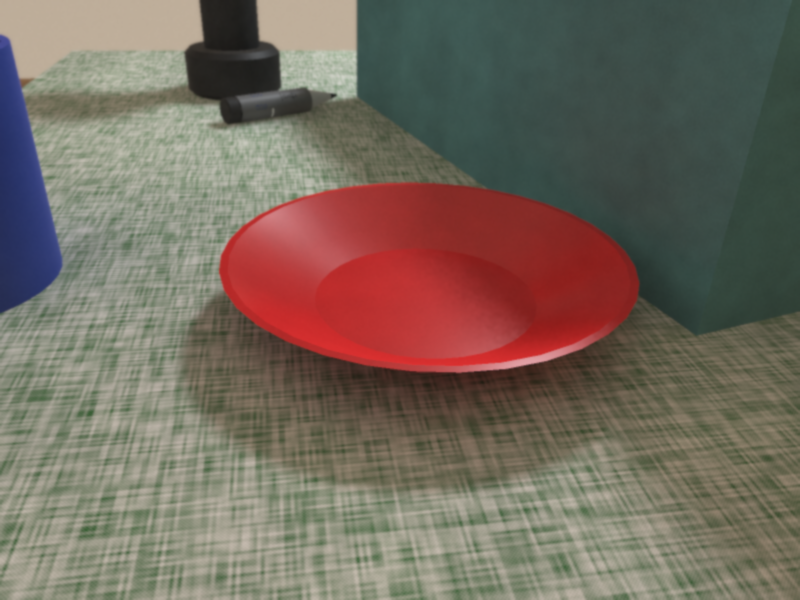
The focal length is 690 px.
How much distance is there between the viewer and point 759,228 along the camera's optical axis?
0.24 meters

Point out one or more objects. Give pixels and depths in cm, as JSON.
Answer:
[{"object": "plate", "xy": [428, 277], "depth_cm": 27.9}]

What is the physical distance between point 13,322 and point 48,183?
14.9 cm

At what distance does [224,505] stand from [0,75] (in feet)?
0.55

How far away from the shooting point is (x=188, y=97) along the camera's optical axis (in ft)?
1.77

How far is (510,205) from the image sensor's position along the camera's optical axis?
0.31 meters

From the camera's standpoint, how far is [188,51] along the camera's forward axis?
0.53 metres

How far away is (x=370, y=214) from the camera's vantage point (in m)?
0.31

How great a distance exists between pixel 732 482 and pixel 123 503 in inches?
6.36

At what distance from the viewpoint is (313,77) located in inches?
24.18

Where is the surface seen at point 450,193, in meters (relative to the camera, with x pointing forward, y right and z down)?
(0.317, 0.023, -0.049)

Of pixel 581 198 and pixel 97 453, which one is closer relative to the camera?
pixel 97 453

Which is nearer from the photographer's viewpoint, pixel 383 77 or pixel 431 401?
pixel 431 401

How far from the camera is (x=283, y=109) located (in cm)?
49.0

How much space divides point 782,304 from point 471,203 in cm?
13.2

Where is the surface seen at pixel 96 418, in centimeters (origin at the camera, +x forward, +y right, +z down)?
(20.4, -9.0, 3.5)

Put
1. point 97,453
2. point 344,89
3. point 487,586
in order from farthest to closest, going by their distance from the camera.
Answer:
1. point 344,89
2. point 97,453
3. point 487,586

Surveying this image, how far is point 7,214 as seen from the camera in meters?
0.25
